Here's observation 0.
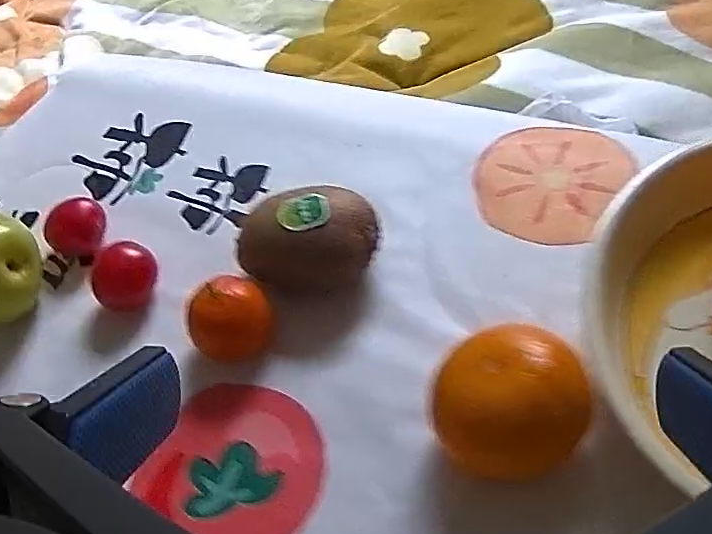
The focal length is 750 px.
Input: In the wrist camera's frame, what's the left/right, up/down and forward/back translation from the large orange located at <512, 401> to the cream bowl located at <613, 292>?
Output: Right 1.8in / up 1.1in / forward 1.9in
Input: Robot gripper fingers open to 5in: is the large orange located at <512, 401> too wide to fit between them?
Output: No
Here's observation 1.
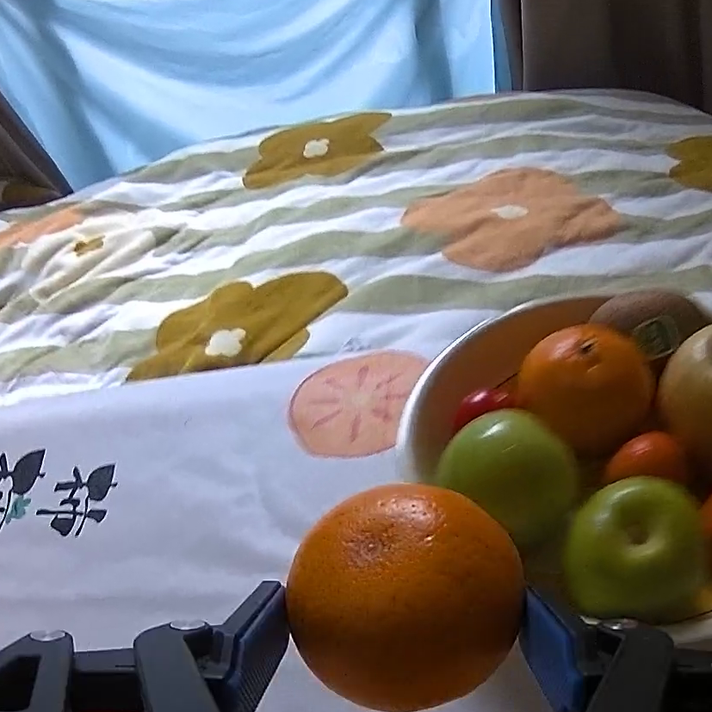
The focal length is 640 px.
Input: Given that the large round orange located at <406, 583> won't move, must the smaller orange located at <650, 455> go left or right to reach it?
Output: Left
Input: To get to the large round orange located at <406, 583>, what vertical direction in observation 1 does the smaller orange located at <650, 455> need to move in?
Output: Down
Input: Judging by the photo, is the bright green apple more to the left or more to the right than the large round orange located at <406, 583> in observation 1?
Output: Right
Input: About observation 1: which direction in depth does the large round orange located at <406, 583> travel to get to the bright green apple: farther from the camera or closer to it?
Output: Farther
